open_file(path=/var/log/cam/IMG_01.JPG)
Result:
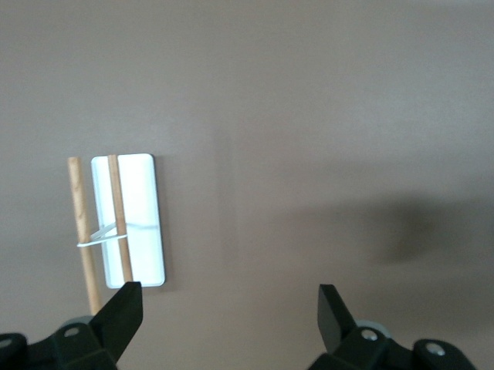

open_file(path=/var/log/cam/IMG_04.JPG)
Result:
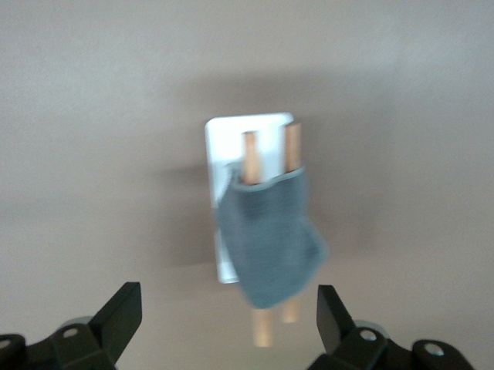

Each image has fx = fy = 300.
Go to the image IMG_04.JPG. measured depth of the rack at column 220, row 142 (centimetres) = 38
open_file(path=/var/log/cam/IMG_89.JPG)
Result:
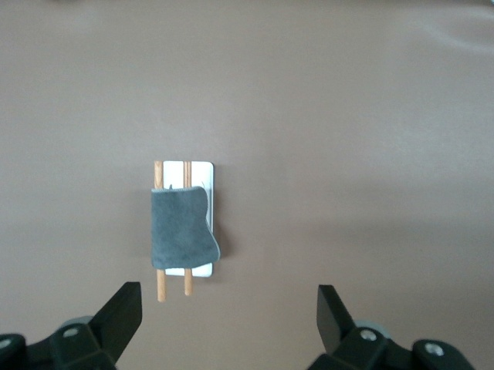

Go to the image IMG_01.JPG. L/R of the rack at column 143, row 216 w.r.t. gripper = left
